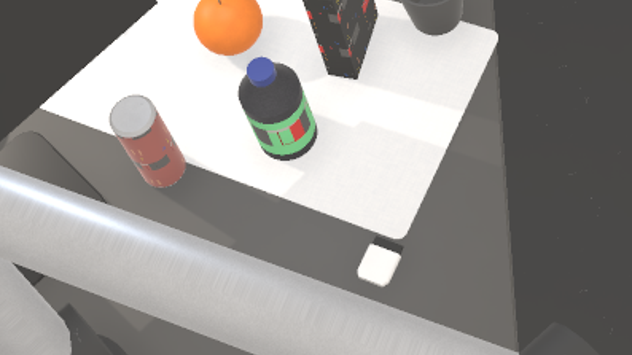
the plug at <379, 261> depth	1.52 m
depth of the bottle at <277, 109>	1.51 m
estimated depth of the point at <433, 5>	1.57 m
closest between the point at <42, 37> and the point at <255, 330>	the point at <255, 330>
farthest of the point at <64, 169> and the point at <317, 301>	the point at <64, 169>
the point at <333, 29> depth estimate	1.54 m
